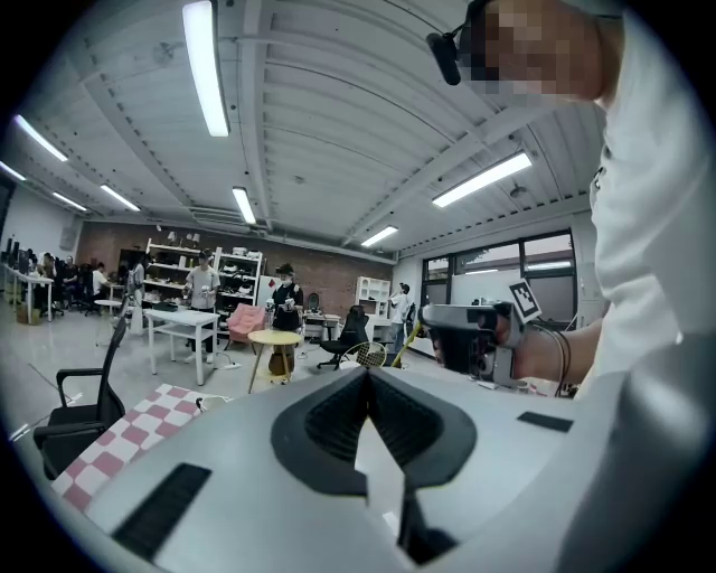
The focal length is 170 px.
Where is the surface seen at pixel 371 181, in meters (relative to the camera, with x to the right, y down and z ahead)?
(0.180, -1.495, 2.240)

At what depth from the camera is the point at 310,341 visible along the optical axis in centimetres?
405.4

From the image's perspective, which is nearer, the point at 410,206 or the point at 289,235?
the point at 410,206

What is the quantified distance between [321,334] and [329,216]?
2.952 metres

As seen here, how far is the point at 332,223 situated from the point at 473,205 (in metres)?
2.913

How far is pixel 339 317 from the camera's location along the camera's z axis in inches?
180.49

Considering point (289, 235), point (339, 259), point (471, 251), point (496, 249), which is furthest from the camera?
point (339, 259)

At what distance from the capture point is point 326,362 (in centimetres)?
295.3

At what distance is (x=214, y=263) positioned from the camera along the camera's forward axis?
3.049 meters

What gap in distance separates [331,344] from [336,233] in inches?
114.02

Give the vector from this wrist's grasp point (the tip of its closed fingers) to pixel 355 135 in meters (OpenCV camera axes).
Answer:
(-0.055, -1.638, 1.351)

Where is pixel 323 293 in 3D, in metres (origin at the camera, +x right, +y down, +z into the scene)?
(-1.003, 0.271, 4.671)

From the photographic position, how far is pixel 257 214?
3364 mm

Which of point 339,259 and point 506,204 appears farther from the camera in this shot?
point 339,259

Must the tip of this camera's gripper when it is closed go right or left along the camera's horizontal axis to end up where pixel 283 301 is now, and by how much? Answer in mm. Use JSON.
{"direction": "left", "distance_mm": 990}

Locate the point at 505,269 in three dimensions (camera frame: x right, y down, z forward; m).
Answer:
(2.880, -0.297, 2.732)

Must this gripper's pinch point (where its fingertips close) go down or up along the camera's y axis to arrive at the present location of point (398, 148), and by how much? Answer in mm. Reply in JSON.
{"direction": "up", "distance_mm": 1578}

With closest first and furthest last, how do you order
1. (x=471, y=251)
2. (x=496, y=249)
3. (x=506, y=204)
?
(x=506, y=204) → (x=496, y=249) → (x=471, y=251)

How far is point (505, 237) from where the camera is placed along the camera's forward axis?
2581 millimetres

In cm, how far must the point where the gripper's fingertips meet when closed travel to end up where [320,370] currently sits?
287.4

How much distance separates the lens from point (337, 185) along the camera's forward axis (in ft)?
7.805

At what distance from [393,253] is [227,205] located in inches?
186.02

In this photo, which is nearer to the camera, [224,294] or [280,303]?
[280,303]

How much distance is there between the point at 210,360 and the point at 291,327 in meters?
1.463

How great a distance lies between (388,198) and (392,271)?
321.2 centimetres

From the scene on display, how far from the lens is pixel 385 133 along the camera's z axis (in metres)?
1.393

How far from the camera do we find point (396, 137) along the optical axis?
141.7 cm
